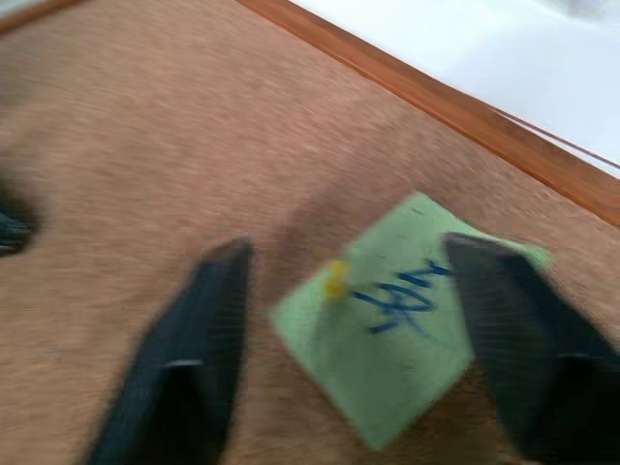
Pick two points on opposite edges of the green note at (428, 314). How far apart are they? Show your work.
True size ~ 5.0 cm
Endpoints: (361, 234), (470, 364)
Size in the image = sqrt((470 - 361)**2 + (364 - 234)**2) = 170 px
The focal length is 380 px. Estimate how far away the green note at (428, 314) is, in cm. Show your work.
Distance from the camera = focal length * true size / size in the image = 380 * 5.0 / 170 = 11.2 cm
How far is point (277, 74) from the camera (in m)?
0.18
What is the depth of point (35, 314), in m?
0.12
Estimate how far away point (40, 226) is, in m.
0.14
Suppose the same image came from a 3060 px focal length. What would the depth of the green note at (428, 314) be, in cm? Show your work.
Distance from the camera = focal length * true size / size in the image = 3060 * 5.0 / 170 = 90.0 cm
